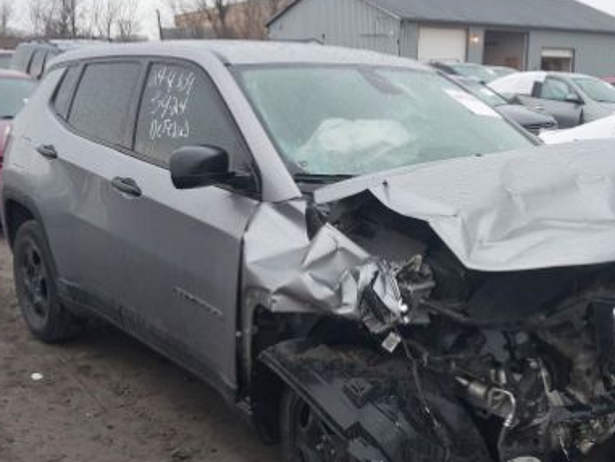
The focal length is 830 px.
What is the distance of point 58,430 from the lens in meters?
4.20

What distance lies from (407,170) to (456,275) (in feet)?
2.02

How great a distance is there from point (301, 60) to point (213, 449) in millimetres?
1885

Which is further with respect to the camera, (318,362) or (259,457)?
(259,457)

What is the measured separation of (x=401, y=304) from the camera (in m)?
2.60

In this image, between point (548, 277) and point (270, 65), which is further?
point (270, 65)

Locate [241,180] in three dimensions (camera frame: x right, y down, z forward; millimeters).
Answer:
(-254, -195, 3281)

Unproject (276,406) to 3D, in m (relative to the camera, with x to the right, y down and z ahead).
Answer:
(-0.12, 0.71, 3.34)

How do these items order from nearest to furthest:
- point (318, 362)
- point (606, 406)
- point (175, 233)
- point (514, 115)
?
point (606, 406), point (318, 362), point (175, 233), point (514, 115)

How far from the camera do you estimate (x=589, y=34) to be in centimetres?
4012

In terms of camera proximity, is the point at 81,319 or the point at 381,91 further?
the point at 81,319

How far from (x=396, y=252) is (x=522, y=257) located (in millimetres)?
466

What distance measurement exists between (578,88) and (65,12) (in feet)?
130

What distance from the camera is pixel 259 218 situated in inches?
127

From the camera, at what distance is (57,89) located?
16.8 feet

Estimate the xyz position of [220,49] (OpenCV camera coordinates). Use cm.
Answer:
(-40, -84, 399)

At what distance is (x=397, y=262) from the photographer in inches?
108

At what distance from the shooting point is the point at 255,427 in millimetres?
3356

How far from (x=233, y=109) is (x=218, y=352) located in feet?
3.34

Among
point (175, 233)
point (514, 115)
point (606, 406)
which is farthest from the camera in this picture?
point (514, 115)

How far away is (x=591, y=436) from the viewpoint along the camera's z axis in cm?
269

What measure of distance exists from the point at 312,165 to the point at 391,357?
35.2 inches

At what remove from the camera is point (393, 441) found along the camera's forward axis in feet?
8.58
